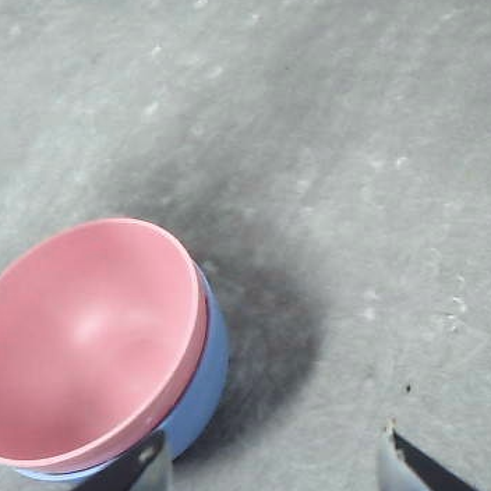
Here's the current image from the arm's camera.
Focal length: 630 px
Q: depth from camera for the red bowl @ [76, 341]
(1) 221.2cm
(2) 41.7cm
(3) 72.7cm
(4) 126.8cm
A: (2) 41.7cm
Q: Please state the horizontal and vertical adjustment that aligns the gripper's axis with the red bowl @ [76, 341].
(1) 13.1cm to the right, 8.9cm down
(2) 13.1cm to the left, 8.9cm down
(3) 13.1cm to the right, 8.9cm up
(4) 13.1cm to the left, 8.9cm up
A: (2) 13.1cm to the left, 8.9cm down
